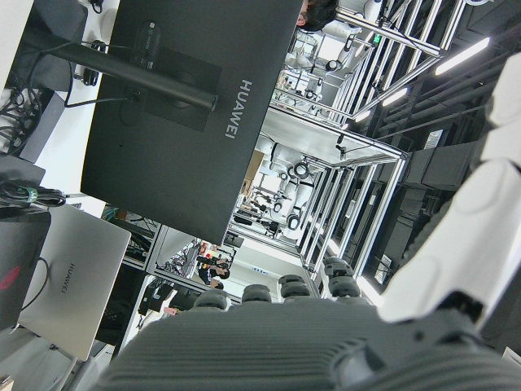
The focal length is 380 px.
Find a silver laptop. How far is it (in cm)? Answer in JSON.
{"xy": [84, 248], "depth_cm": 85.4}
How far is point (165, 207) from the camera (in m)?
0.75
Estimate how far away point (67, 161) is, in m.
0.89
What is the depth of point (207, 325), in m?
0.11
